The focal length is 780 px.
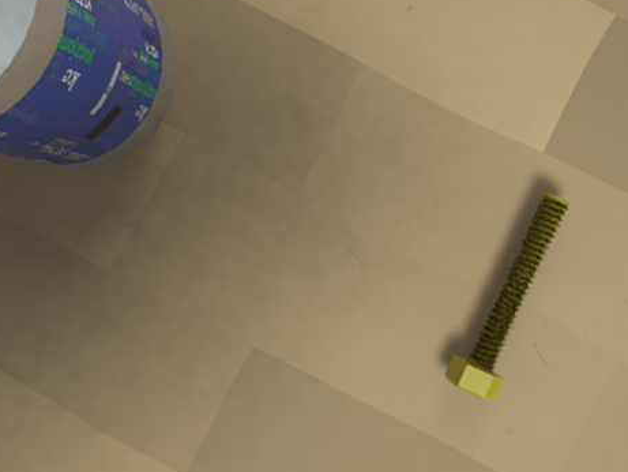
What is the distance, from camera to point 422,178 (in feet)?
0.855

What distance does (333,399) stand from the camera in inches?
10.38

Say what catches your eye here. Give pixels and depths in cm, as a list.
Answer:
- bolt [508,300]: 24.5 cm
- bottle [41,51]: 18.6 cm

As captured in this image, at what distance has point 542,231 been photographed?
244mm

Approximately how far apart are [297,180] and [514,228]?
0.244 ft

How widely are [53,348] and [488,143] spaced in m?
0.165

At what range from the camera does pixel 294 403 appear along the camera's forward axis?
265mm

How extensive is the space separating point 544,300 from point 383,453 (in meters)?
0.074

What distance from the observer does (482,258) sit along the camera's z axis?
0.258 meters

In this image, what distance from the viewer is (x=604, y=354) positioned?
0.252 m

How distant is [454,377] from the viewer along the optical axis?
24.6cm

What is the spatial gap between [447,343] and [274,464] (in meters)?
0.072

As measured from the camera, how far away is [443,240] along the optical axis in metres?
0.259

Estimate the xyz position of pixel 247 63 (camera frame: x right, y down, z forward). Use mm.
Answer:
(-22, -58, 269)

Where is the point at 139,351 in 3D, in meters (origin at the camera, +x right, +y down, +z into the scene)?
(-0.060, 0.040, 0.273)
